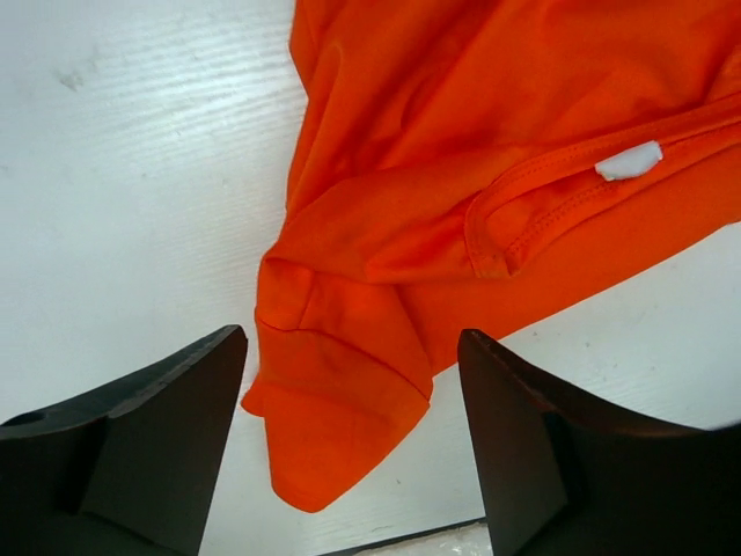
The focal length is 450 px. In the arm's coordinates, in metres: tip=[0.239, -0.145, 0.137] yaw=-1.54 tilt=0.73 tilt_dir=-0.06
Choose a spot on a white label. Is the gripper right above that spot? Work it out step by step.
White label: at (629, 160)
Spot straight below the gripper: (343, 302)
Gap right in the image ~ 0.137 m
Gap up in the image ~ 0.067 m
Image right, in the arm's axes = (cos(yaw), sin(yaw)) = (cos(-1.54), sin(-1.54)) = (0.031, -1.000)
Image up, in the arm's axes = (-sin(yaw), cos(yaw)) = (1.000, 0.031)
Move = gap right * image right + gap up * image up = 0.137 * (0.031, -1.000) + 0.067 * (1.000, 0.031) = (0.071, -0.135) m
Target = tip + move = (0.239, -0.145) + (0.071, -0.135) = (0.310, -0.280) m
Length of the move = sqrt(0.071**2 + (-0.135)**2) = 0.153 m
Lined up (within 0.02 m)? 0.153 >= 0.02, so no
